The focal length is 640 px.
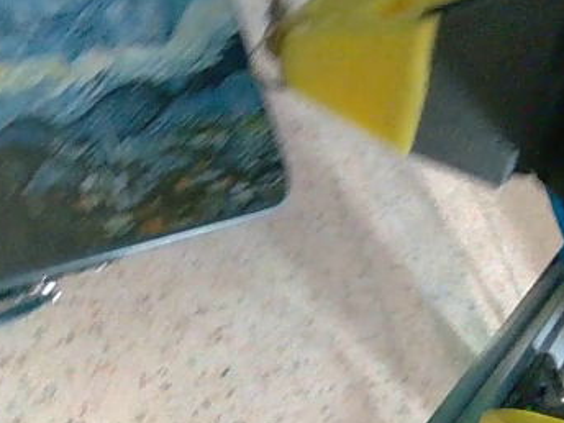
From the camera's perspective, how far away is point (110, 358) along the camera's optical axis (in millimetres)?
238

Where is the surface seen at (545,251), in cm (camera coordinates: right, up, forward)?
(23.9, -3.7, 61.3)

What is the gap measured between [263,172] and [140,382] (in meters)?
0.098

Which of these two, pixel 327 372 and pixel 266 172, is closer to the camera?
pixel 266 172

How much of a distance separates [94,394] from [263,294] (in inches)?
4.15

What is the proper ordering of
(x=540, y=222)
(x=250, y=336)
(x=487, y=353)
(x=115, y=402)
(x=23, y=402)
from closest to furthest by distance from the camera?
(x=23, y=402) < (x=115, y=402) < (x=250, y=336) < (x=487, y=353) < (x=540, y=222)

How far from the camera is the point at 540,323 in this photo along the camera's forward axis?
1.837ft

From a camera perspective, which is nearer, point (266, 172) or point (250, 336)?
point (266, 172)

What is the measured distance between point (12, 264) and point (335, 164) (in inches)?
10.60

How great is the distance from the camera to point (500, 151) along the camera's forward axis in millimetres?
173

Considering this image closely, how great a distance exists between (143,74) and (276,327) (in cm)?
16.4

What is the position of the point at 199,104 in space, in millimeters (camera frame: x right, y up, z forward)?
(-26, 34, 199)

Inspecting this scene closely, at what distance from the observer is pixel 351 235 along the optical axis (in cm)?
38.3

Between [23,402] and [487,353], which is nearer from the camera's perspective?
[23,402]

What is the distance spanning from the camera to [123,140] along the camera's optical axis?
17.3 cm

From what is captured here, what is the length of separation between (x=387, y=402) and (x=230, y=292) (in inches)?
5.11

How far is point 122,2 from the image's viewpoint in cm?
18.5

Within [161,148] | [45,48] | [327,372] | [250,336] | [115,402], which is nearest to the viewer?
[45,48]

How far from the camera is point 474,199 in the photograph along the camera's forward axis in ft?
1.729

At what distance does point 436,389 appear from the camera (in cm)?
40.9

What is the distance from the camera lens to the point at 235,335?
0.952 ft

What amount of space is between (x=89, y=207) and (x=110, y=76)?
40 millimetres

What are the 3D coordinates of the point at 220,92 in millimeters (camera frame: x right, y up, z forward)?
(-20, 39, 208)
